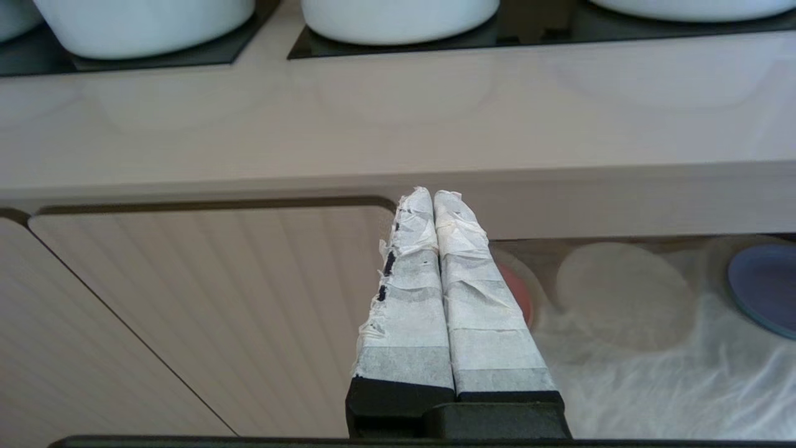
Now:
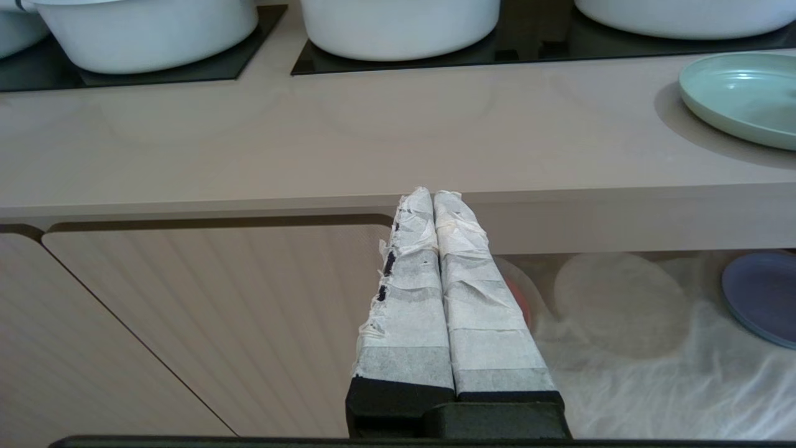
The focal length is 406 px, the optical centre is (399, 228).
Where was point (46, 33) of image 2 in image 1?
[39, 20]
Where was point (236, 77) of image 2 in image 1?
[232, 62]
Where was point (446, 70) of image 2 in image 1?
[446, 53]
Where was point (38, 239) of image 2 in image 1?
[25, 223]
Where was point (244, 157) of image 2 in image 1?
[238, 140]
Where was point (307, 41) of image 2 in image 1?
[305, 26]
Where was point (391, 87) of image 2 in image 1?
[390, 71]
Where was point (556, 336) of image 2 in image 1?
[558, 328]
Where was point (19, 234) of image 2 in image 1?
[6, 218]
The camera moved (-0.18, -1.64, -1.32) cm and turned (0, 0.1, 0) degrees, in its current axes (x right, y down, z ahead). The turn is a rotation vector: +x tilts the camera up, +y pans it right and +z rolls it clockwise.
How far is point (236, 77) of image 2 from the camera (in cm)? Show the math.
Match in image 1: (232, 62)
Lens distortion: small
With the camera's turn undone = (232, 62) rotated by (0, -0.1, 0) degrees = (231, 62)
Disparity in y = 62 - 77 = -15 px
Pixels from centre = 62 - 228 = -166 px
Depth = (focal length × move down - pixels from centre × move ahead) / disparity = (406 × (-1.64) - (-166) × (-1.32)) / (-15) = (-665.84 - 219.12) / (-15) = -884.96 / (-15) = 59.0 cm
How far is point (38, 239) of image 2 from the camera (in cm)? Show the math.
Match in image 1: (25, 223)
Lens distortion: small
With the camera's turn undone = (25, 223) rotated by (0, -0.1, 0) degrees = (24, 223)
Disparity in y = 223 - 239 = -16 px
Pixels from centre = 223 - 228 = -5 px
Depth = (focal length × move down - pixels from centre × move ahead) / disparity = (406 × (-1.64) - (-5) × (-1.32)) / (-16) = (-665.84 - 6.6) / (-16) = -672.44 / (-16) = 42.0 cm
